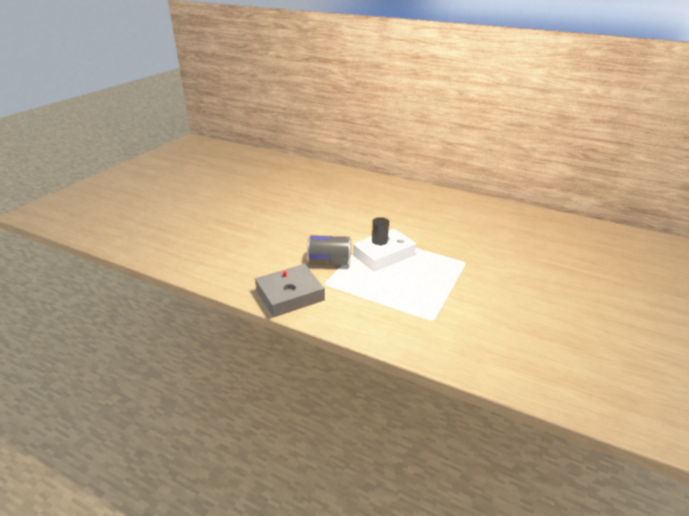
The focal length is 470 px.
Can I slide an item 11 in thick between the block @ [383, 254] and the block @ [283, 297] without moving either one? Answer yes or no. No
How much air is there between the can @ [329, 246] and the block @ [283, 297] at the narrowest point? 1 in
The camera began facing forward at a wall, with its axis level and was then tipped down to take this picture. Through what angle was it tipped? 34 degrees
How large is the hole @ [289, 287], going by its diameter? 1 in
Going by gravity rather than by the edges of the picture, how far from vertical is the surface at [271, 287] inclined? 90 degrees
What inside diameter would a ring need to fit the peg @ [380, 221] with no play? 2 in
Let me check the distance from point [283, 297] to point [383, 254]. 11 in
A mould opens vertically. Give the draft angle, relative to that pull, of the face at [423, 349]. 90 degrees
